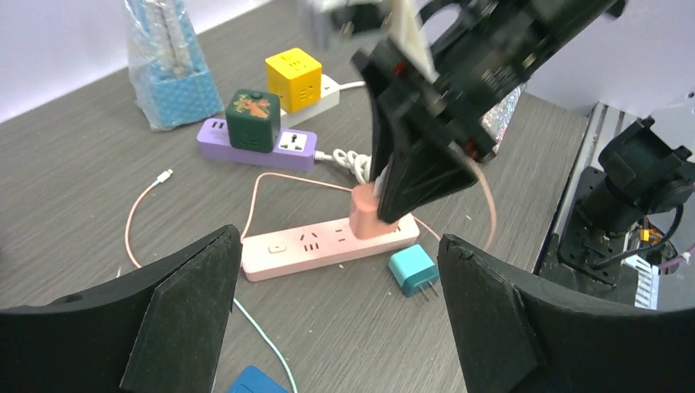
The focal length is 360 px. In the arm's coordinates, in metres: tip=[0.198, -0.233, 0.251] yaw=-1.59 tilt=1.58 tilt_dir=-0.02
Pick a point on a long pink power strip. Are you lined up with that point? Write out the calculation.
Long pink power strip: pixel (288, 251)
Spot straight below the gripper: (323, 382)
Offset right in the picture ≈ -0.043 m
Offset up in the picture ≈ 0.122 m
Picture right, in the arm's axes = (cos(yaw), sin(yaw)) = (cos(-1.59), sin(-1.59)) = (-0.019, -1.000)
Picture up, in the arm's axes = (-sin(yaw), cos(yaw)) = (1.000, -0.019)
Move = offset right · picture right + offset up · picture up = -0.043 · (-0.019, -1.000) + 0.122 · (1.000, -0.019) = (0.123, 0.041) m
Goal = tip + move = (0.198, -0.233) + (0.123, 0.041) = (0.321, -0.192) m
Distance to move = √(0.123² + 0.041²) = 0.130 m
Lined up (within 0.02 m)? 0.130 ≥ 0.02, so no
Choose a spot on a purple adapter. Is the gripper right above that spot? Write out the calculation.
Purple adapter: pixel (290, 155)
Spot straight below the gripper: (323, 382)
Offset right in the picture ≈ -0.054 m
Offset up in the picture ≈ 0.267 m
Picture right, in the arm's axes = (cos(yaw), sin(yaw)) = (cos(-1.59), sin(-1.59)) = (-0.019, -1.000)
Picture up, in the arm's axes = (-sin(yaw), cos(yaw)) = (1.000, -0.019)
Move = offset right · picture right + offset up · picture up = -0.054 · (-0.019, -1.000) + 0.267 · (1.000, -0.019) = (0.268, 0.049) m
Goal = tip + move = (0.198, -0.233) + (0.268, 0.049) = (0.466, -0.184) m
Distance to move = √(0.268² + 0.049²) = 0.272 m
Lined up (within 0.02 m)? 0.272 ≥ 0.02, so no
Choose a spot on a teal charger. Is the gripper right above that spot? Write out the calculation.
Teal charger: pixel (411, 265)
Spot straight below the gripper: (323, 382)
Offset right in the picture ≈ 0.092 m
Offset up in the picture ≈ 0.112 m
Picture right, in the arm's axes = (cos(yaw), sin(yaw)) = (cos(-1.59), sin(-1.59)) = (-0.019, -1.000)
Picture up, in the arm's axes = (-sin(yaw), cos(yaw)) = (1.000, -0.019)
Move = offset right · picture right + offset up · picture up = 0.092 · (-0.019, -1.000) + 0.112 · (1.000, -0.019) = (0.110, -0.094) m
Goal = tip + move = (0.198, -0.233) + (0.110, -0.094) = (0.308, -0.327) m
Distance to move = √(0.110² + (-0.094)²) = 0.145 m
Lined up (within 0.02 m)? 0.145 ≥ 0.02, so no
